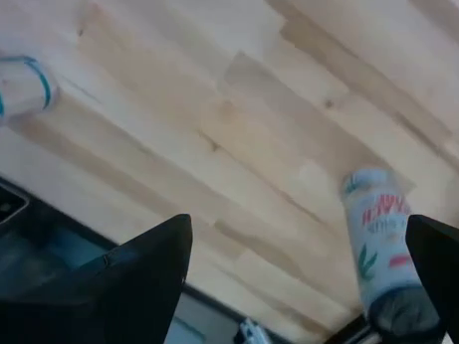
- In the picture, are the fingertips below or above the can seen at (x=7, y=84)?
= Below.
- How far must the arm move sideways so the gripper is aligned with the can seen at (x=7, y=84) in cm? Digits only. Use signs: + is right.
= -22.8
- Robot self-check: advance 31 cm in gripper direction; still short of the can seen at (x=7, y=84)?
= No.
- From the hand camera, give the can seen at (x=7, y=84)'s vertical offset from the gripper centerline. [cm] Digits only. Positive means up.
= 3.4
